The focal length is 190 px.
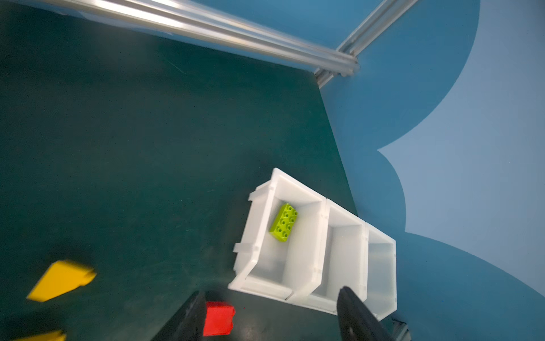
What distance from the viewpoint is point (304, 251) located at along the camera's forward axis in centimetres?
32.9

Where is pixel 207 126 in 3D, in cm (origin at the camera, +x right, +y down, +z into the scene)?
(-10.9, -9.7, 34.0)

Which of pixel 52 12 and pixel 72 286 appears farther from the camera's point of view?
pixel 52 12

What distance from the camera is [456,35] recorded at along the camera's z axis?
360 mm

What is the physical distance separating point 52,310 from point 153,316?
100 mm

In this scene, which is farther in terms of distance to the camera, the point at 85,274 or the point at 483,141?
the point at 483,141

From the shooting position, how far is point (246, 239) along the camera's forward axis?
0.303m

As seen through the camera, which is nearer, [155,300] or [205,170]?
[155,300]

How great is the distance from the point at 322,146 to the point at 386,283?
0.327 m

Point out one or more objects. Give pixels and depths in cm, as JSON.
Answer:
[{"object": "end container", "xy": [301, 189], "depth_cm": 32.4}]

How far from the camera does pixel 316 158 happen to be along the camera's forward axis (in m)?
0.475

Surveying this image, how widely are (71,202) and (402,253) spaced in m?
0.669

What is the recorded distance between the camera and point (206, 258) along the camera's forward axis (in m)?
0.295

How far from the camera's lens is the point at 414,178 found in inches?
17.84

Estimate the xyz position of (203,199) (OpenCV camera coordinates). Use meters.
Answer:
(-0.105, 0.022, 0.311)

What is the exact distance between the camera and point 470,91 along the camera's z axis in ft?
1.185

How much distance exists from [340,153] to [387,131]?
0.437 feet

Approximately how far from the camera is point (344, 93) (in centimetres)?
53.8
